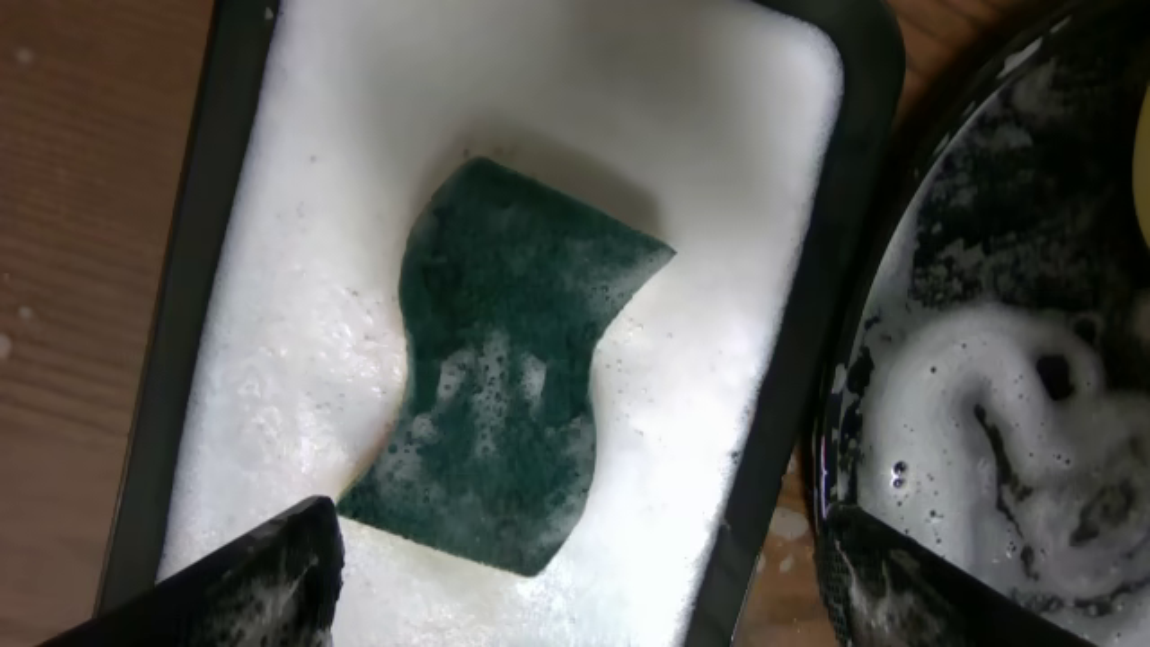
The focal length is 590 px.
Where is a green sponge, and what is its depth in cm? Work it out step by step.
Position in the image: (513, 387)
Edges: (435, 547), (559, 193)
Apparent size = sqrt((559 - 435)^2 + (547 - 193)^2) = 375 px
Actual size ≈ 11.1 cm
Depth = focal length * actual size / apparent size = 590 * 11.1 / 375 = 17.5 cm
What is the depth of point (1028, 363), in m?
0.229
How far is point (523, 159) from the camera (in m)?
0.184
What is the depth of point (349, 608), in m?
0.193
